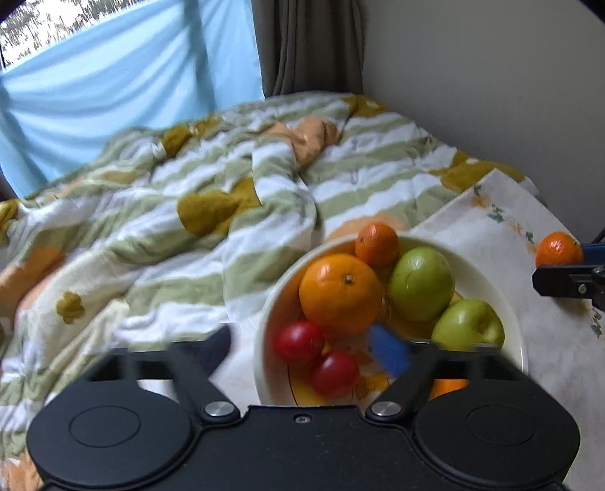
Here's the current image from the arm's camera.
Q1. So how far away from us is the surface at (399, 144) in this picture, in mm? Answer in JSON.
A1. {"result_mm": 710}

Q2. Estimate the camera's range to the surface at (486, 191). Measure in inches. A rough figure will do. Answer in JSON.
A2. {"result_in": 12}

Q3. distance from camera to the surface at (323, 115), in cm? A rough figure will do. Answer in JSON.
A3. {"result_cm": 80}

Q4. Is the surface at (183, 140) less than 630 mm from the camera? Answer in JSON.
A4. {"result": false}

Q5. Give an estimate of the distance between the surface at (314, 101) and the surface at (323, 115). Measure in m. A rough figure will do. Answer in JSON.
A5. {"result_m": 0.19}

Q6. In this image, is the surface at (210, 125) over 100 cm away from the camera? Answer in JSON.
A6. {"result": false}

